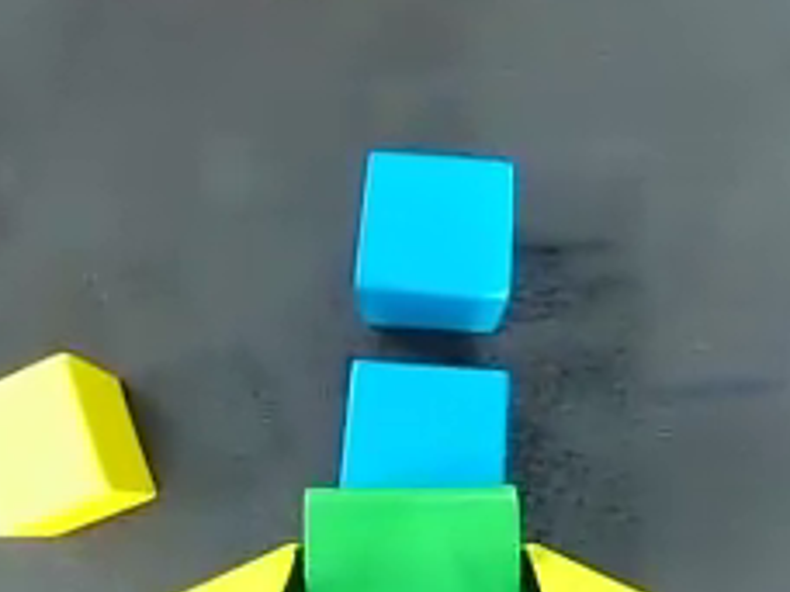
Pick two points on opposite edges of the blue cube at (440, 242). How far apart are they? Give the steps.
Actual size ≈ 2.9 cm
Edges: (361, 237), (509, 247)
Size in pixels = √((509 - 361)² + (247 - 237)²) = 148 px
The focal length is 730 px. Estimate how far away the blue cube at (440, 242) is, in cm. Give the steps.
Distance from the camera = focal length · actual size / size in pixels = 730 · 2.9 / 148 = 14.3 cm
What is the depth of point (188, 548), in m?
0.151
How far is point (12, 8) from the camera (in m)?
0.195
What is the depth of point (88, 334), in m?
0.165
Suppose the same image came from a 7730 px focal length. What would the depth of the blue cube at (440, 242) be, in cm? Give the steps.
Distance from the camera = focal length · actual size / size in pixels = 7730 · 2.9 / 148 = 151.5 cm
